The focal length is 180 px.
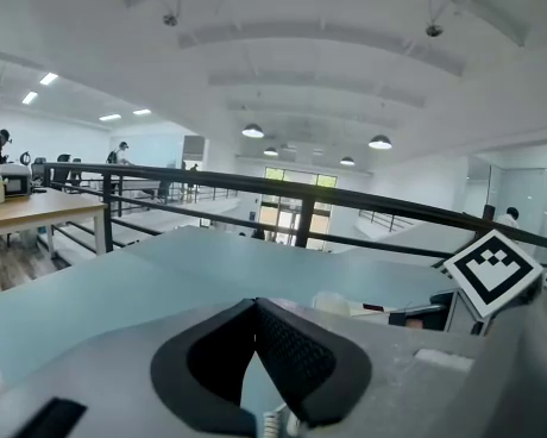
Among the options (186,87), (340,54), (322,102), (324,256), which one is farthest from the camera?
(322,102)

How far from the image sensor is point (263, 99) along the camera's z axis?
178.54 inches

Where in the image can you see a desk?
[31, 211]

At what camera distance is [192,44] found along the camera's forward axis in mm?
2434

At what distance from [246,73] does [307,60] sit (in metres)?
1.542

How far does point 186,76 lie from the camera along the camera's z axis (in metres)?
3.091

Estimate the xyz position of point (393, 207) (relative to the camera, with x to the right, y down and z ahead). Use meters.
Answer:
(0.561, -0.046, 0.770)

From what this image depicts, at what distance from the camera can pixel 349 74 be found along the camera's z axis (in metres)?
3.089

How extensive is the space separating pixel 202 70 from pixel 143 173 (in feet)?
13.934

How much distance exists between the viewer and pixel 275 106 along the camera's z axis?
15.560ft

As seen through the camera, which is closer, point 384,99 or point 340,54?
point 340,54

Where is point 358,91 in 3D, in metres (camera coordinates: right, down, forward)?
(2.049, -2.939, 3.449)

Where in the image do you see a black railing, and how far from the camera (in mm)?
[352, 198], 804 mm

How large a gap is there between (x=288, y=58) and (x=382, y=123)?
3270mm

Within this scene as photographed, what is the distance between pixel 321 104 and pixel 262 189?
4.815 meters

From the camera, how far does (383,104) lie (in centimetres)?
364.3

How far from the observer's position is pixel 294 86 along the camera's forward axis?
3690mm

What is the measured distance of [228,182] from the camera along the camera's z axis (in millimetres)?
866

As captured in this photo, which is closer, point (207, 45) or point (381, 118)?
point (207, 45)
